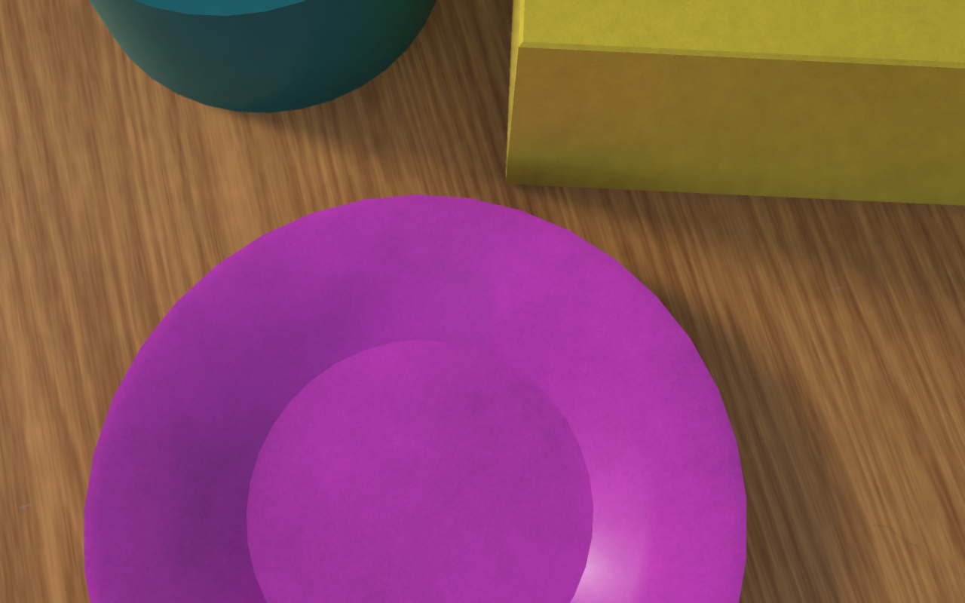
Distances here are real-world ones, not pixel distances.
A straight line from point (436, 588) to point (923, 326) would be 13.8cm long.
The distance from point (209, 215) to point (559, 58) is 10.8cm.
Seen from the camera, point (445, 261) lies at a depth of 24.3cm.
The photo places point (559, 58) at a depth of 19.7cm.
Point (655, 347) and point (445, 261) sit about 5.4cm from each other.
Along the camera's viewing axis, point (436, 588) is 23.2cm out.
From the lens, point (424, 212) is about 24.0cm away.
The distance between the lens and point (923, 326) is 25.4cm.
